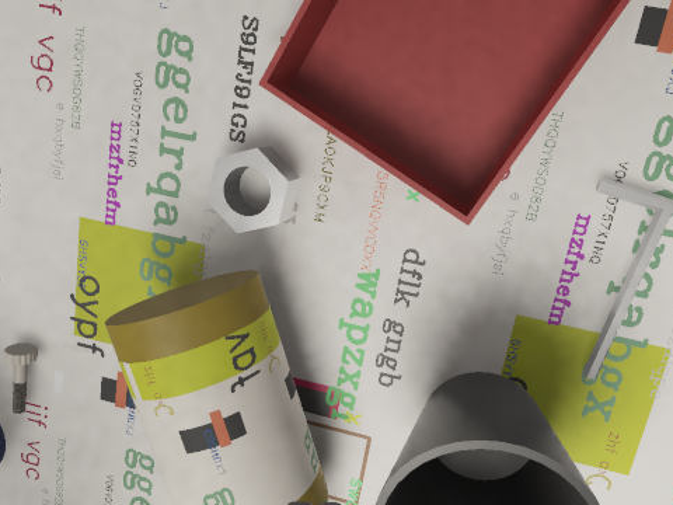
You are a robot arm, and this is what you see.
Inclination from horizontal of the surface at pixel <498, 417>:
81 degrees
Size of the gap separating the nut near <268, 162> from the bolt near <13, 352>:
12.9 cm
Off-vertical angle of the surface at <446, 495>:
9 degrees
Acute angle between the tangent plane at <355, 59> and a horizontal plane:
0 degrees
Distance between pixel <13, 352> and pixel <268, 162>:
16.6 cm
